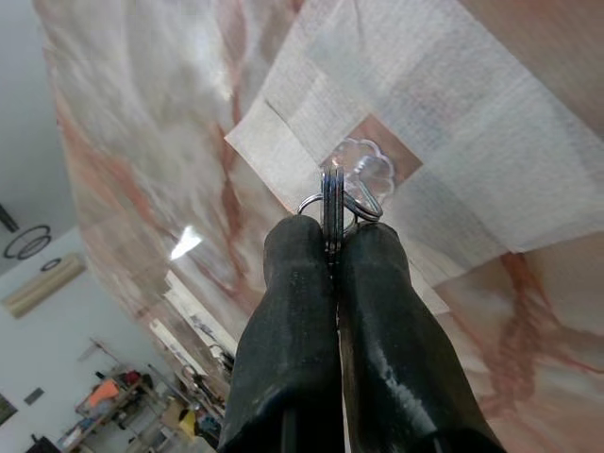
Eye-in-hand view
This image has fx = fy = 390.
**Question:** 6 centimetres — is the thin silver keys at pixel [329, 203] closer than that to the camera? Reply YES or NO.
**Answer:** NO

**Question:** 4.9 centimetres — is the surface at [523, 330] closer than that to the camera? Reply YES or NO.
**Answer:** NO

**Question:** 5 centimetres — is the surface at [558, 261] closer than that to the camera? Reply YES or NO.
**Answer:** NO

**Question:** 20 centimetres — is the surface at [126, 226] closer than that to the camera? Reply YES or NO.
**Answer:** NO

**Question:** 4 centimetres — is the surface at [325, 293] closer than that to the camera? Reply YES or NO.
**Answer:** NO

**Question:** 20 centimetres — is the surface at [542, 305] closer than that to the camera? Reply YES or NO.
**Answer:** YES

